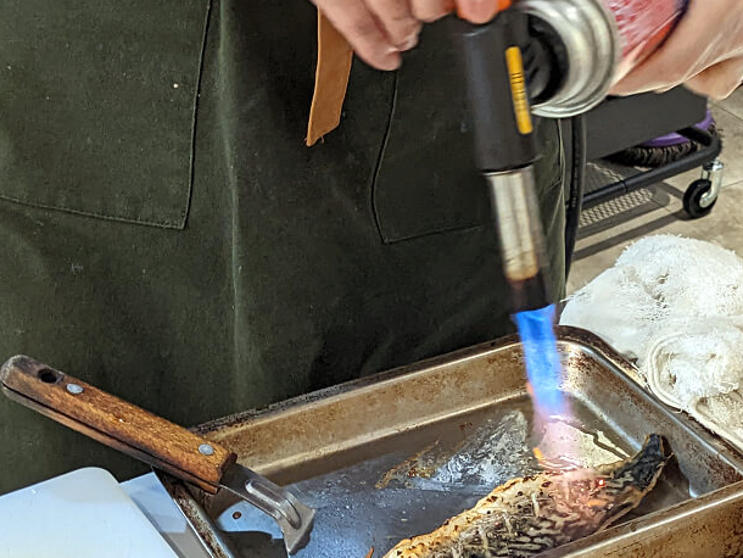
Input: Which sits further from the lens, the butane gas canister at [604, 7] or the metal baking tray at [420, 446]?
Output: the metal baking tray
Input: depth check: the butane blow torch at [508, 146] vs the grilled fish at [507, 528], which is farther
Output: the grilled fish
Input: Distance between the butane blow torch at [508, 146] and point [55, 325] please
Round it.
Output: 40 cm
